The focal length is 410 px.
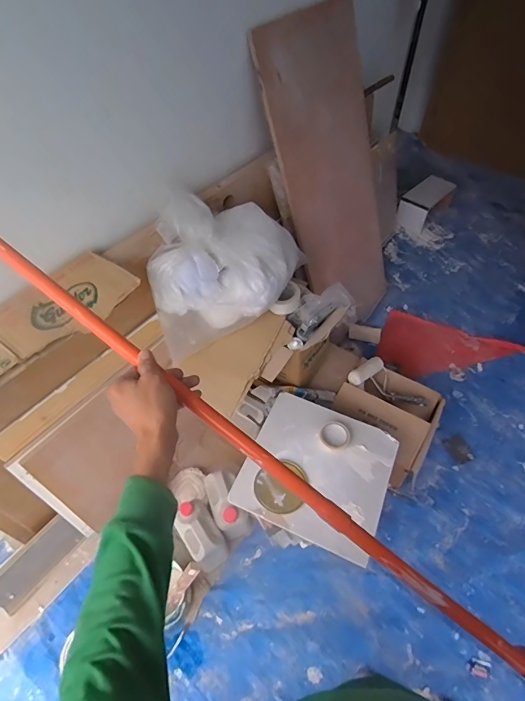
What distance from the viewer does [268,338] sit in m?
1.340

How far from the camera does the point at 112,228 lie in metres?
1.171

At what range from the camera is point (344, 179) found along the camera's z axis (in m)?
1.837

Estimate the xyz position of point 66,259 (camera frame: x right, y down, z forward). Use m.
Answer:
(-0.551, -0.255, 1.147)

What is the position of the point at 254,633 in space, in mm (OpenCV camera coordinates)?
(-24, 888, 1282)

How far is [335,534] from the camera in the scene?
117.8 centimetres

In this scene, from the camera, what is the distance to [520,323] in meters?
2.157

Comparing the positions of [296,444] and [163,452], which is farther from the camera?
[296,444]

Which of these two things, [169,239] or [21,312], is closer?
[21,312]

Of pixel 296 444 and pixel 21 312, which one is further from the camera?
pixel 296 444

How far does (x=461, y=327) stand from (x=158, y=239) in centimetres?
161.8

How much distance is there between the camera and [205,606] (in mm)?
1328

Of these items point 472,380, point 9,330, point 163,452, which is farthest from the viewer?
point 472,380

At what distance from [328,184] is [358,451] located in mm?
1146

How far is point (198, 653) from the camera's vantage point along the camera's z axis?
1.262 m

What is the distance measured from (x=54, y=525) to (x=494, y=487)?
1.613 meters

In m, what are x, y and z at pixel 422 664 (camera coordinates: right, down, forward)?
(0.481, 0.941, 1.224)

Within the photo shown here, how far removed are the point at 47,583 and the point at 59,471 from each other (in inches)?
17.58

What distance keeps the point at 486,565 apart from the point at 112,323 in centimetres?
149.5

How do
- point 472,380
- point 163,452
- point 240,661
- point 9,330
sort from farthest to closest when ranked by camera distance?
point 472,380
point 240,661
point 9,330
point 163,452

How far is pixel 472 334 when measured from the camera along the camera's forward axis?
6.861 ft

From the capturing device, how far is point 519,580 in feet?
4.556

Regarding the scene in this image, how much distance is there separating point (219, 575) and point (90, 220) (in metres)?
1.204
